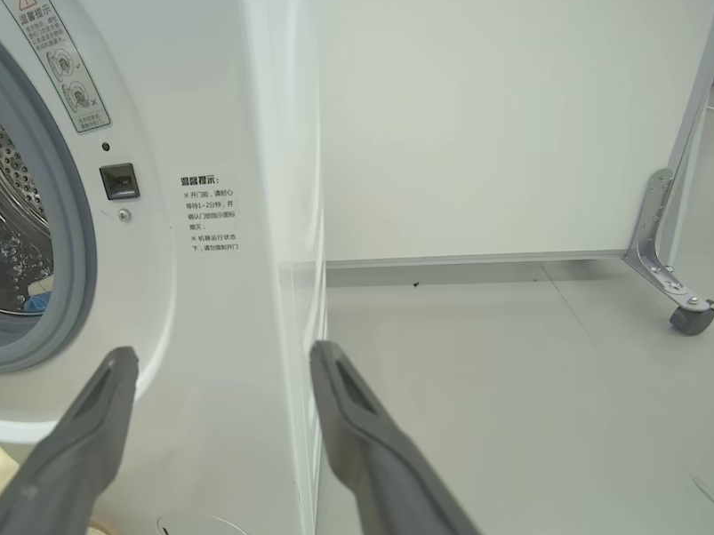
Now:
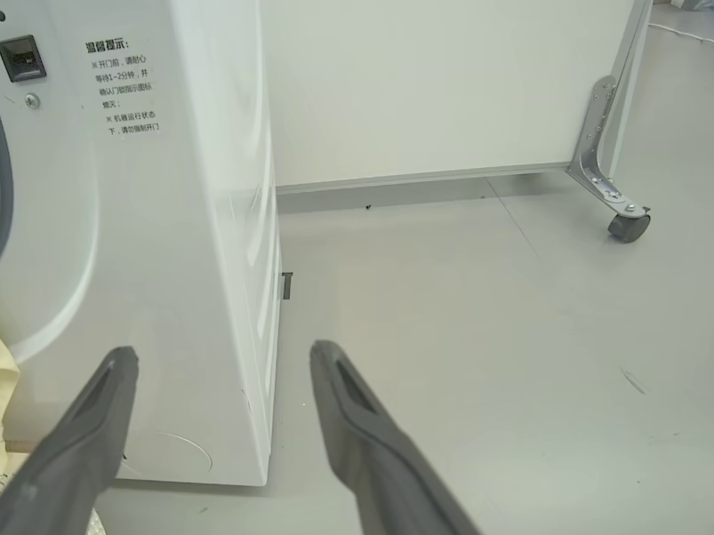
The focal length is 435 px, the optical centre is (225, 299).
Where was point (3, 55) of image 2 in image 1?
[103, 178]
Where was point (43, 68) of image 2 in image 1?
[137, 190]
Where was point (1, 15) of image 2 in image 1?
[106, 146]
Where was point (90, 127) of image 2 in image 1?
[175, 243]
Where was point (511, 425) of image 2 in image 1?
[571, 531]
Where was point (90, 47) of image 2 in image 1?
[184, 181]
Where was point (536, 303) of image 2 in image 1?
[595, 396]
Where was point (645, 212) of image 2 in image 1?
[709, 306]
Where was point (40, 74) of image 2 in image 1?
[134, 194]
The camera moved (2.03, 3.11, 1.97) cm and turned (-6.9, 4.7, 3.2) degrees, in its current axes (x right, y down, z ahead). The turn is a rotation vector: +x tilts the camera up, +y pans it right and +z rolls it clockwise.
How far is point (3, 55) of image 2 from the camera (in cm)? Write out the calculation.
Match in image 1: (103, 178)
Lens distortion: small
Without the rotation = (103, 178) rotated by (6.9, -4.7, -3.2) degrees = (49, 124)
Shift in y = 124 - 55 = 69 px
Pixels from centre = 124 - 299 = -175 px
Depth = (focal length * move down - pixels from centre * move ahead) / shift = (435 * 3.11 - (-175) * 1.97) / 69 = (1352.85 - (-344.75)) / 69 = 1697.6 / 69 = 24.6 cm
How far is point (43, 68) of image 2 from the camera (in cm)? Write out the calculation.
Match in image 1: (137, 190)
Lens distortion: small
Without the rotation = (137, 190) rotated by (6.9, -4.7, -3.2) degrees = (87, 136)
Shift in y = 136 - 68 = 68 px
Pixels from centre = 136 - 299 = -163 px
Depth = (focal length * move down - pixels from centre * move ahead) / shift = (435 * 3.11 - (-163) * 1.97) / 68 = (1352.85 - (-321.11)) / 68 = 1673.96 / 68 = 24.6 cm
